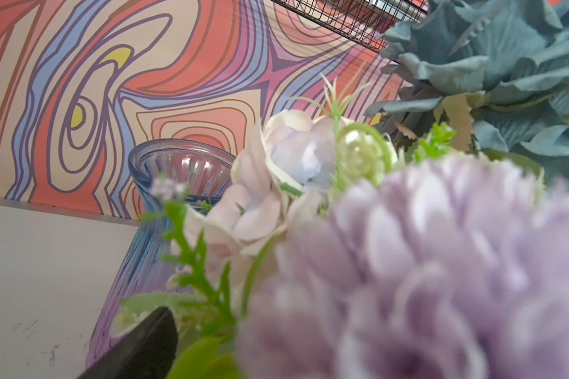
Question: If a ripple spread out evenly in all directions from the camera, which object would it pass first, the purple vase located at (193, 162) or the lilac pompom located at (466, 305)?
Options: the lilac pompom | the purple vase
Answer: the lilac pompom

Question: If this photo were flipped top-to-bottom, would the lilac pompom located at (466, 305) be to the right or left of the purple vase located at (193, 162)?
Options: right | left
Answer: right

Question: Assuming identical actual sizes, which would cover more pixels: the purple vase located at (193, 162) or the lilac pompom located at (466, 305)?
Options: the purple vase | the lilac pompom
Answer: the lilac pompom

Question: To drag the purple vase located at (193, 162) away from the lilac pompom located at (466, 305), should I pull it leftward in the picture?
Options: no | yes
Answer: yes

